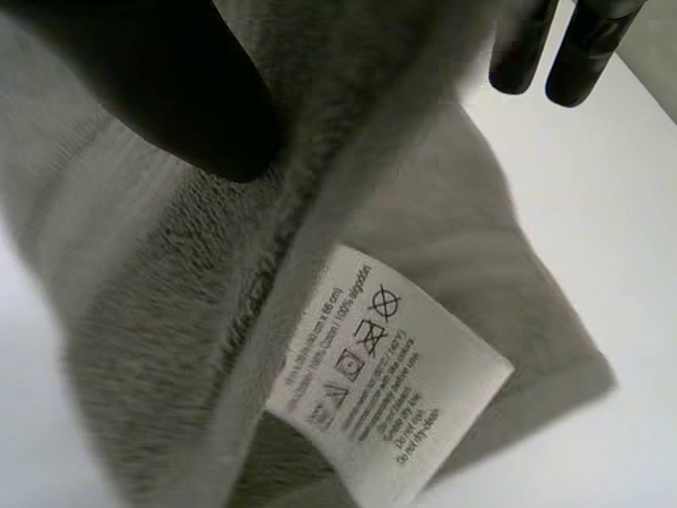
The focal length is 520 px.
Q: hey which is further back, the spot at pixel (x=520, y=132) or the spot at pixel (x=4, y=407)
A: The spot at pixel (x=520, y=132)
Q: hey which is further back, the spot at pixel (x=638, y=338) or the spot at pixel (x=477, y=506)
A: The spot at pixel (x=638, y=338)
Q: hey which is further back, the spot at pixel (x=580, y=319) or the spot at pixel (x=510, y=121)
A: The spot at pixel (x=510, y=121)
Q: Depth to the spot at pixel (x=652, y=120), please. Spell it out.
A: Fifty-five centimetres
